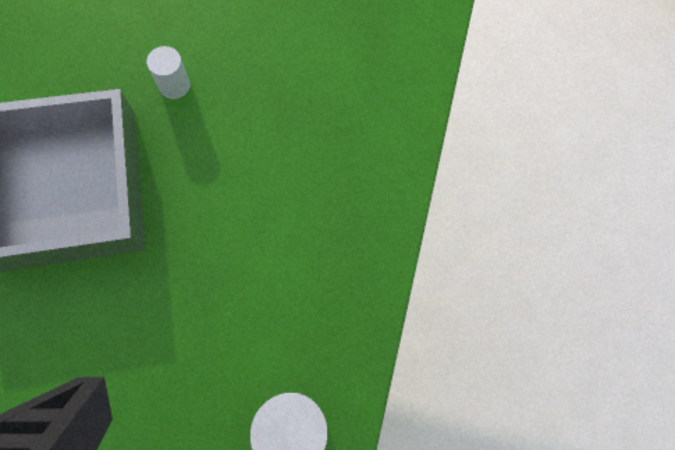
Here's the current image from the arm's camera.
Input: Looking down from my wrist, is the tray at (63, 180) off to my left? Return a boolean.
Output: true
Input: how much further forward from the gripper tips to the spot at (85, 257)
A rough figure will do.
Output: 23 centimetres
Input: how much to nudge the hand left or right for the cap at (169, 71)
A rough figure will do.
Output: left: 13 centimetres
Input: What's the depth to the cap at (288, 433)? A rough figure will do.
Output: 30 centimetres
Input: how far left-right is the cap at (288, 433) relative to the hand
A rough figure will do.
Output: left: 4 centimetres
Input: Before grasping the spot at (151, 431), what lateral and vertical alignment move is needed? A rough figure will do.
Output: left: 13 centimetres, down: 17 centimetres
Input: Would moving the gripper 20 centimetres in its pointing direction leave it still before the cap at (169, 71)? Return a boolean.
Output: true
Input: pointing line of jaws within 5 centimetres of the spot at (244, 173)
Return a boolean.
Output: false
